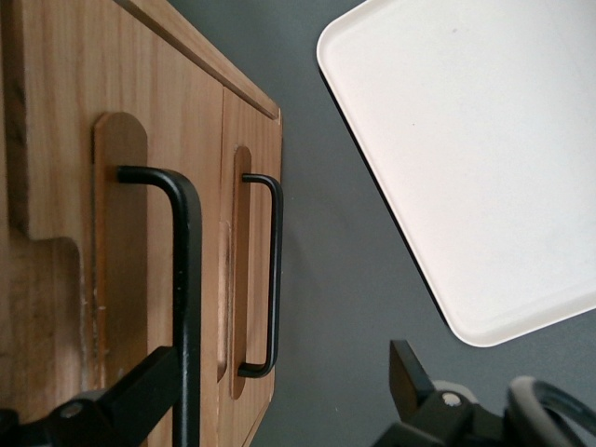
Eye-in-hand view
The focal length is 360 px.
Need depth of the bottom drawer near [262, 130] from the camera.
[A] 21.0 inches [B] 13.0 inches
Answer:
[B] 13.0 inches
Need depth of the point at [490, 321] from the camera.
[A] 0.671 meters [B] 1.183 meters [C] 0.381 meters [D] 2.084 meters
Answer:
[C] 0.381 meters
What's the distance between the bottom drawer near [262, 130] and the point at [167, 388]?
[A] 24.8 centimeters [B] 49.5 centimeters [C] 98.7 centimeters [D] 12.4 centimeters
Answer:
[A] 24.8 centimeters
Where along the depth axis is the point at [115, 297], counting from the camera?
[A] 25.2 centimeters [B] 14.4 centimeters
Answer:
[B] 14.4 centimeters
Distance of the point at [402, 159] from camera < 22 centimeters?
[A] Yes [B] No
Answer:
[B] No
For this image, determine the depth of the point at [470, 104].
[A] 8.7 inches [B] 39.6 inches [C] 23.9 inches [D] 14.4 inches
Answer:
[D] 14.4 inches
